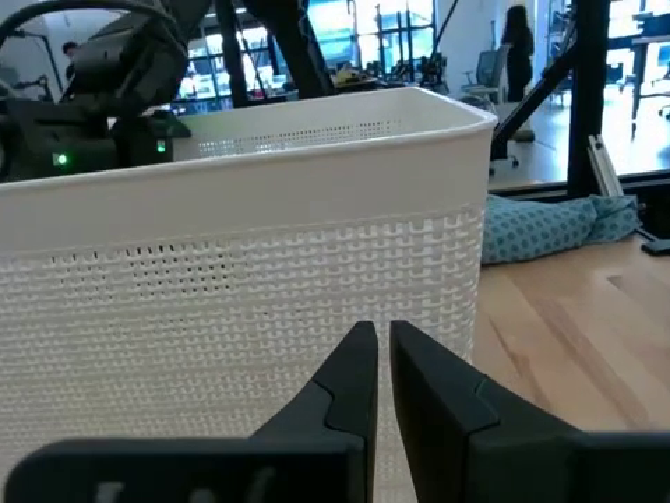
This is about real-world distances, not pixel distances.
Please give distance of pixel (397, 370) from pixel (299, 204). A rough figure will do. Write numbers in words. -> Six centimetres.
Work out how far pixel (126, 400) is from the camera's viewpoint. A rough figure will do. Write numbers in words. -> Seventeen centimetres.
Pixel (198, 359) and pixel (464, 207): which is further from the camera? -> Pixel (198, 359).
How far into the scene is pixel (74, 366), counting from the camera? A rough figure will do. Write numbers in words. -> Sixteen centimetres.
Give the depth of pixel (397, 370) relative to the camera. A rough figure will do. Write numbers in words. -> Ten centimetres.
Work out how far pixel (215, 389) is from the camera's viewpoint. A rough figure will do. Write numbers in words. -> Seventeen centimetres.
